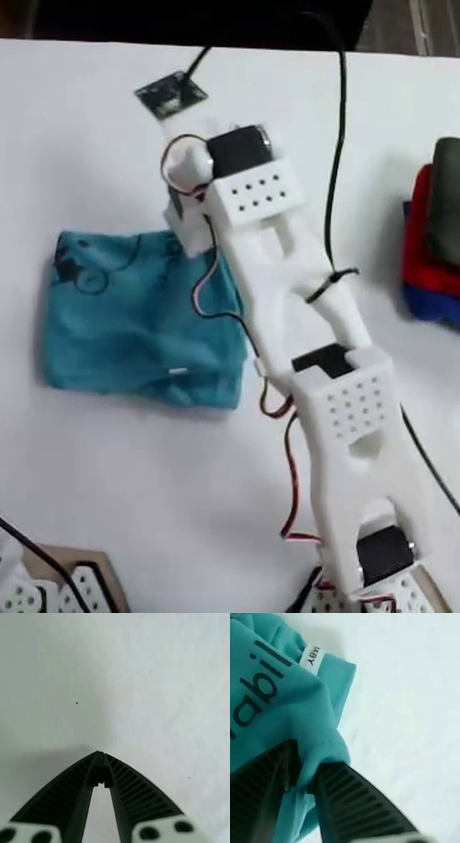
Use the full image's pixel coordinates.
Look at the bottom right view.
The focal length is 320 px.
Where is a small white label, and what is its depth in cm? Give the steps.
Pixel: (312, 657)
Endpoints: (302, 655), (321, 662)
Size in the image = sqrt((321 - 302)**2 + (662 - 655)**2) = 20 px
Actual size ~ 1.0 cm
Depth = focal length * actual size / size in the image = 320 * 1.0 / 20 = 16.0 cm
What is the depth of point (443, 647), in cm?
17.6
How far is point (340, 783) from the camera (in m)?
0.106
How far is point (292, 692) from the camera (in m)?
0.150
